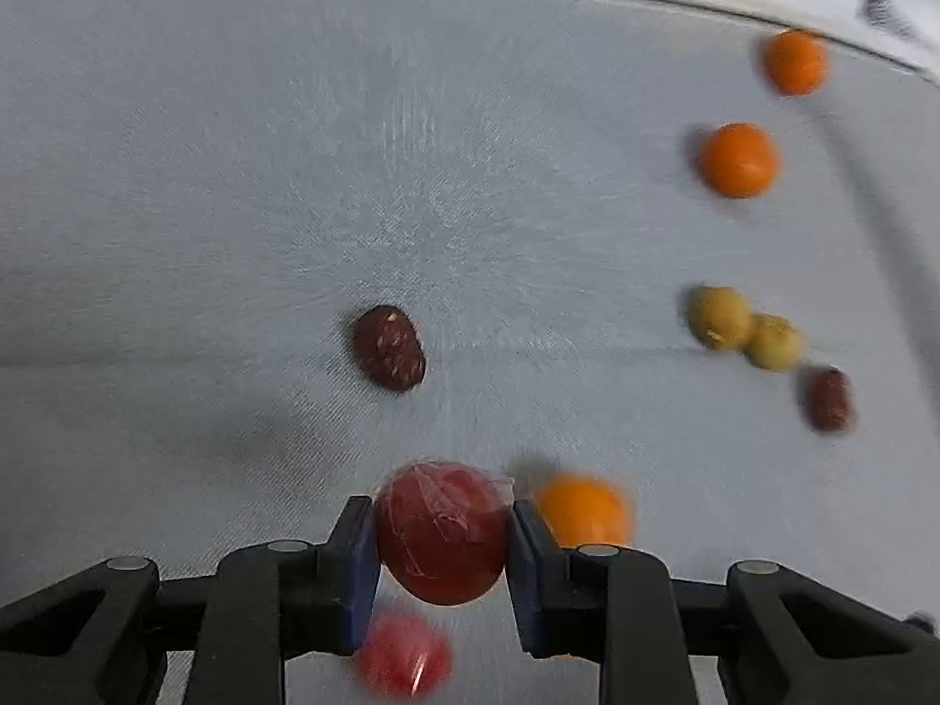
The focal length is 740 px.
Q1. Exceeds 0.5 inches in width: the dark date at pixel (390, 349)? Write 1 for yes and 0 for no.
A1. 1

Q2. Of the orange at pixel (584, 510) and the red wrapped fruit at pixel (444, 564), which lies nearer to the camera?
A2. the red wrapped fruit

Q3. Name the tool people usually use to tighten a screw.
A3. A screwdriver

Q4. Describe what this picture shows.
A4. A black gripper holds a round red object with a clear wrapping above a grey cloth scattered with orange, yellowish and dark reddish-brown fruit-like items.

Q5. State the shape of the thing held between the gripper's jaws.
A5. Round, like a ball

